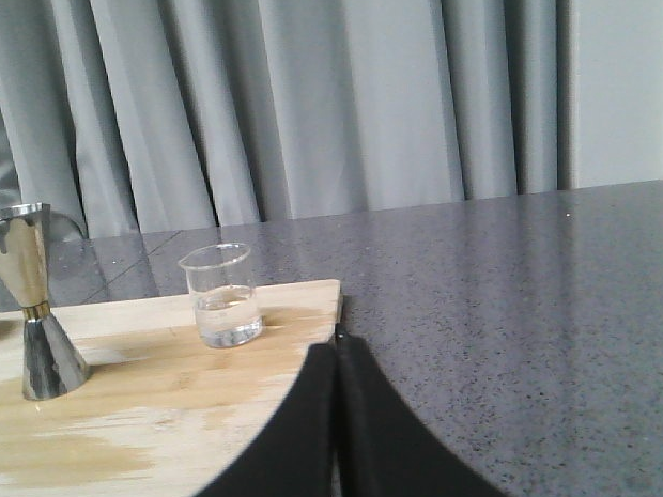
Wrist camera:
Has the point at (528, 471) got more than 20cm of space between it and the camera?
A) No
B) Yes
B) Yes
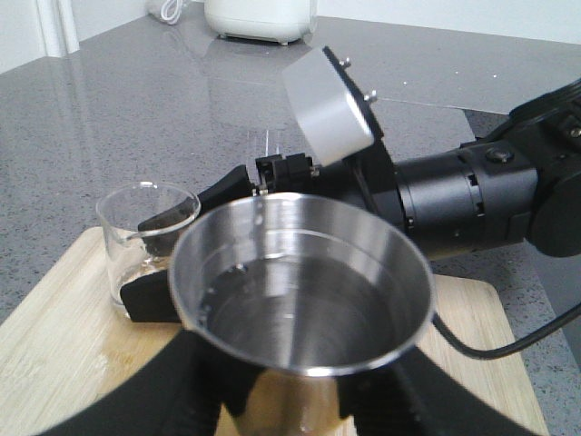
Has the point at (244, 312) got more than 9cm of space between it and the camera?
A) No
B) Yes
B) Yes
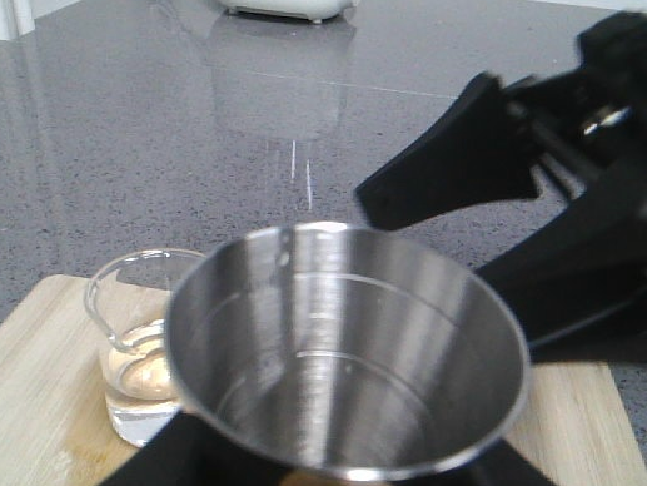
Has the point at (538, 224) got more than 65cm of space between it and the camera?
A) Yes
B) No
B) No
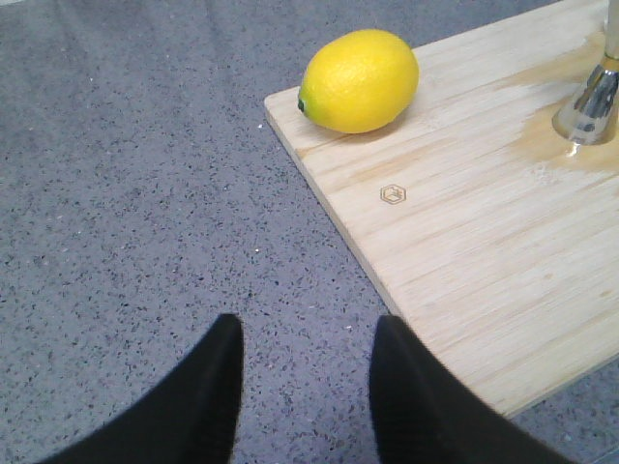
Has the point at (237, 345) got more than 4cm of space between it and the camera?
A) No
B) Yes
B) Yes
